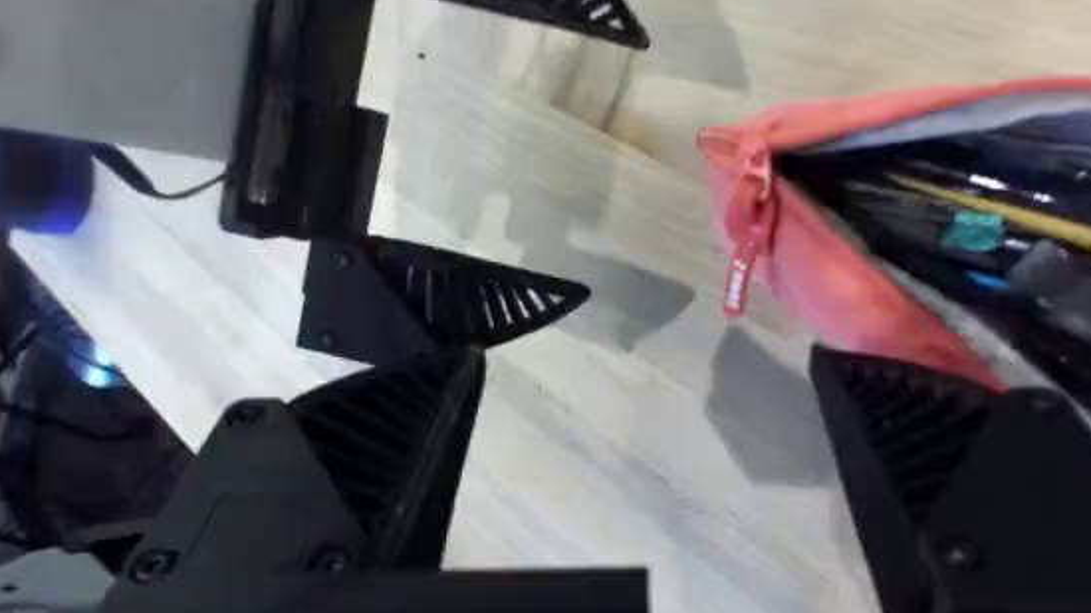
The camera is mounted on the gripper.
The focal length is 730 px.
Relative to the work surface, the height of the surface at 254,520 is 26.3cm.
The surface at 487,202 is 0.0cm above the work surface.
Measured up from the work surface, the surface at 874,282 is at 8.4cm.
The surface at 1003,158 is 3.6cm above the work surface.
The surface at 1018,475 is 20.9cm above the work surface.
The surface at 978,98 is 9.7cm above the work surface.
